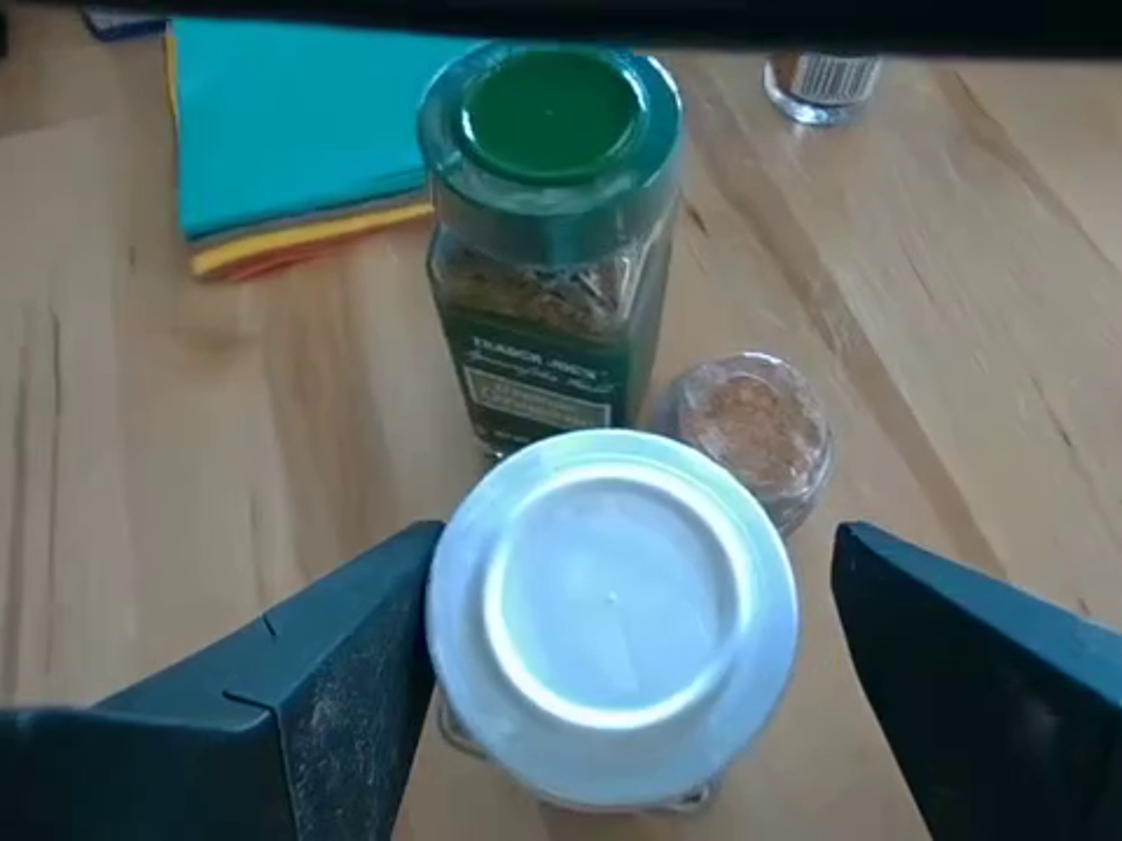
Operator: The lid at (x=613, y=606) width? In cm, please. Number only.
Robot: 4.4
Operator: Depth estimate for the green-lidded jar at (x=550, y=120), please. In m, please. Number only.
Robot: 0.126
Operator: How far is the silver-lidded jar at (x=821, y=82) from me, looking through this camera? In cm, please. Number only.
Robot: 25.9
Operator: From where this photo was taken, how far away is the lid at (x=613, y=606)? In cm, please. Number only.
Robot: 8.9
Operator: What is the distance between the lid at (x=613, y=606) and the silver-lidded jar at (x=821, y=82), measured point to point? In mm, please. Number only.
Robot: 233
